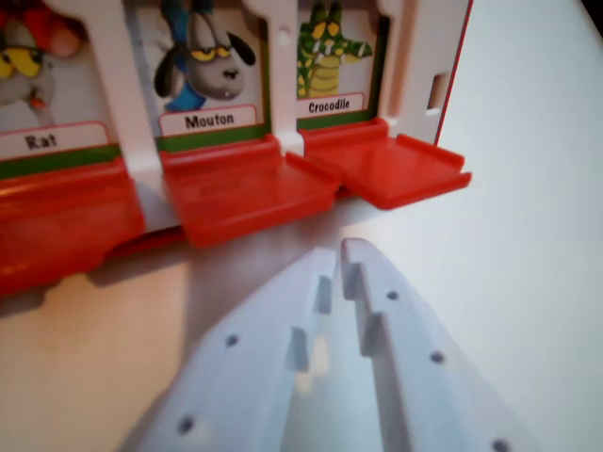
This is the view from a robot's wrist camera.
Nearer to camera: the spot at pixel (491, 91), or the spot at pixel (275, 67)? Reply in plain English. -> The nearer one is the spot at pixel (275, 67).
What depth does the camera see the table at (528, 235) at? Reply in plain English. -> Around 12.4 cm.
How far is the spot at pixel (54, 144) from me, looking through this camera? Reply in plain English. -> The spot at pixel (54, 144) sits about 6.1 cm away.
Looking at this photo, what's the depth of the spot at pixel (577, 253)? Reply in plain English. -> Approximately 13.0 cm.
